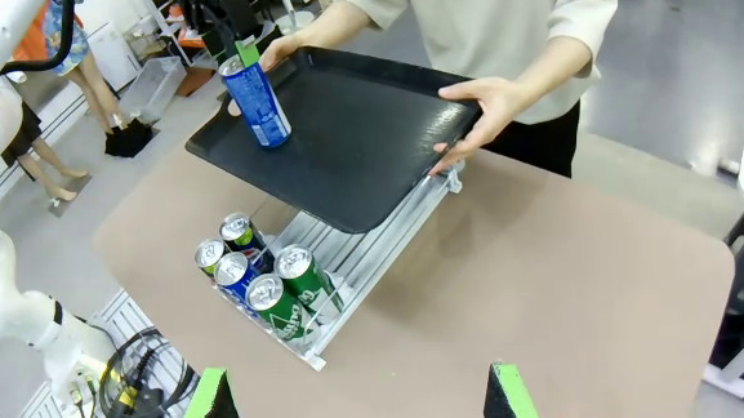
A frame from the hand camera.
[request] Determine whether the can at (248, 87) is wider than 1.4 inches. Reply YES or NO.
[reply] YES
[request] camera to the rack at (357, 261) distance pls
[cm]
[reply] 72.8 centimetres
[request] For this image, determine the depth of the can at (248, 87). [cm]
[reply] 55.8 centimetres
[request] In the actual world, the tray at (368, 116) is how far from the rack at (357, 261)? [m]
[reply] 0.228 metres
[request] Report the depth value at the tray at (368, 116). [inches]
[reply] 24.8 inches
